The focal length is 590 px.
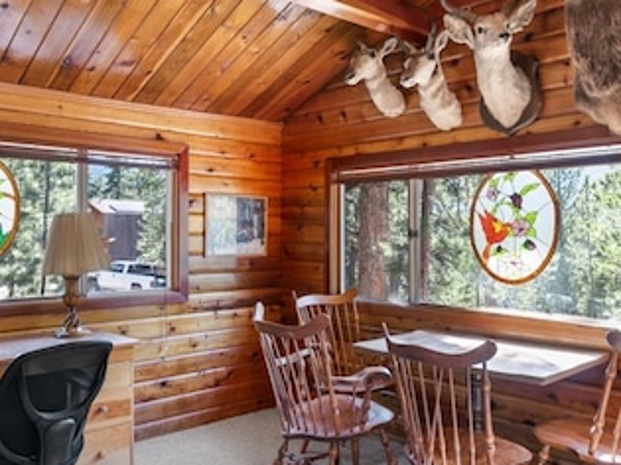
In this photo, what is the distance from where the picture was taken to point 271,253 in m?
5.09

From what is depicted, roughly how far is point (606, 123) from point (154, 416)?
3.45 metres

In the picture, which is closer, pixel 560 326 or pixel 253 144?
pixel 560 326

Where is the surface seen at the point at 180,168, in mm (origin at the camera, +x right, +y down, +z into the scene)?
(-999, -491, 4401)

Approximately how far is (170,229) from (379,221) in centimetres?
159

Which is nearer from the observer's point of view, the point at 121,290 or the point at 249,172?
the point at 121,290

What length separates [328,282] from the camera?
4783 millimetres

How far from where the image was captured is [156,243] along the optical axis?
4.40m

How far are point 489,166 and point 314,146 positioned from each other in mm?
1547

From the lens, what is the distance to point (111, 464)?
3301 millimetres

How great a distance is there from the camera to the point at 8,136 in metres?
3.51

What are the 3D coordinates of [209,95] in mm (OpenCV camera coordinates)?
(-767, -1037, 4354)

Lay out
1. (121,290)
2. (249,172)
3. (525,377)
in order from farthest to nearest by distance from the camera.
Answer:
(249,172) → (121,290) → (525,377)

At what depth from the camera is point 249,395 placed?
4868 mm

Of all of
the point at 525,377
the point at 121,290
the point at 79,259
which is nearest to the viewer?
the point at 525,377

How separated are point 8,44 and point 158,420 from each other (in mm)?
2729

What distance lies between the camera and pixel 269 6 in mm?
3647

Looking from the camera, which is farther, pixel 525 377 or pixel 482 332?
pixel 482 332

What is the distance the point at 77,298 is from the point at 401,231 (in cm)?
229

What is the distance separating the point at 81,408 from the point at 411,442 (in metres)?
1.45

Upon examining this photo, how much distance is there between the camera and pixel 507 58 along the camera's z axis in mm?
3321

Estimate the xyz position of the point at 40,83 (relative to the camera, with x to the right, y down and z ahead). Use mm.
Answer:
(-1743, -959, 3628)

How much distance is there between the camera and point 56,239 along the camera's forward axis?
3.32 metres
